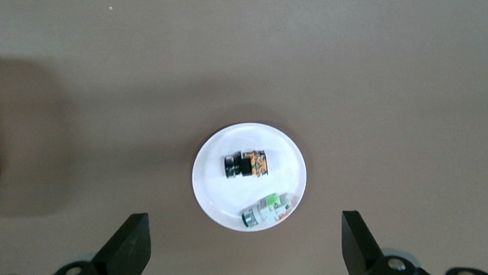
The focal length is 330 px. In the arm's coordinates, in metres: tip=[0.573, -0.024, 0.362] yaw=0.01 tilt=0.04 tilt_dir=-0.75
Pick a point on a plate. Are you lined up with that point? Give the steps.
Plate: at (223, 197)
Going straight down, the gripper lands at: (250, 102)
Offset right in the image ≈ -0.050 m
Offset up in the image ≈ -0.159 m
Image right, in the arm's axes = (cos(yaw), sin(yaw)) = (cos(0.01), sin(0.01)) = (1.000, 0.010)
Image up, in the arm's axes = (-sin(yaw), cos(yaw)) = (-0.010, 1.000)
Move = offset right × image right + offset up × image up = -0.050 × (1.000, 0.010) + (-0.159) × (-0.010, 1.000) = (-0.048, -0.160) m
Target = tip + move = (0.573, -0.024) + (-0.048, -0.160) = (0.525, -0.184) m
Distance to move = √((-0.048)² + (-0.160)²) = 0.167 m
Lined up (within 0.02 m)? 0.167 ≥ 0.02, so no
